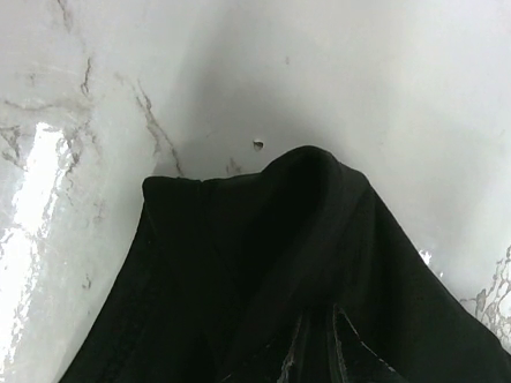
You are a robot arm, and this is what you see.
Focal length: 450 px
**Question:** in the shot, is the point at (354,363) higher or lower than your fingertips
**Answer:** lower

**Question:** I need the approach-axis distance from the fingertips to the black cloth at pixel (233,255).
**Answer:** 8mm

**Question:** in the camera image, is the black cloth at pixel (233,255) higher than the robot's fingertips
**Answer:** yes

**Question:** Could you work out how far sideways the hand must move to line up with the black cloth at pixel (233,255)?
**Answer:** 25mm to the left

